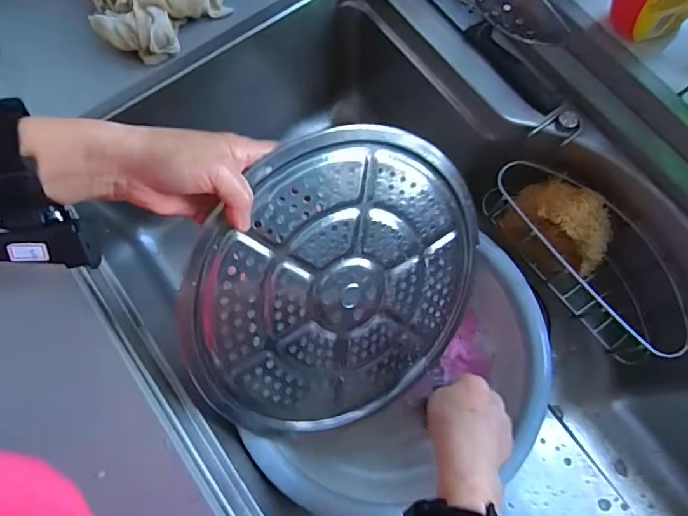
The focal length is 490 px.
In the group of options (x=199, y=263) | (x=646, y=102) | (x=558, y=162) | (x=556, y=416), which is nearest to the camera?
(x=199, y=263)

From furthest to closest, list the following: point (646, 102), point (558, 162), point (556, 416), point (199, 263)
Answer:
point (556, 416) → point (558, 162) → point (646, 102) → point (199, 263)

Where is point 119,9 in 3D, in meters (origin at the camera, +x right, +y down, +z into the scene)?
(-0.206, -0.227, 0.453)

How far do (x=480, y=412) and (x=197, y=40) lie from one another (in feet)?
1.386

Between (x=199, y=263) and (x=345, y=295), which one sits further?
(x=345, y=295)

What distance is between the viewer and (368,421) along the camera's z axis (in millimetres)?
508

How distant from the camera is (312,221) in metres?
0.403

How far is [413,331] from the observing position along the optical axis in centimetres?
50.3

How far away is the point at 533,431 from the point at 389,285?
19.9cm

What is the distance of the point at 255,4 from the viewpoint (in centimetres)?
49.6

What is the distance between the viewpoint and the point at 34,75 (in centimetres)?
49.7

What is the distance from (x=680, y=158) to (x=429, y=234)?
226 mm

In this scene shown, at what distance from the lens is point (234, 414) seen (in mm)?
434

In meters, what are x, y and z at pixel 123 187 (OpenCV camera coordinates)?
(-0.149, -0.048, 0.334)

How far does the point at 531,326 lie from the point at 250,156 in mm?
331

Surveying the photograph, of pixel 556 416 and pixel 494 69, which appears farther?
pixel 556 416

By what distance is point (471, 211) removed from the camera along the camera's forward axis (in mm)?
484

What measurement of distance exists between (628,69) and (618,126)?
4.8 cm

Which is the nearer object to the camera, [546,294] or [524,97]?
[524,97]

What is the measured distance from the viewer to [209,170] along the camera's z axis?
324 millimetres

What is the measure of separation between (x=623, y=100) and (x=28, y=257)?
1.654 ft

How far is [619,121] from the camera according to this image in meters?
0.451

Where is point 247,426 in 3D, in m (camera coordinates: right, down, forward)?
(-0.086, 0.151, 0.442)
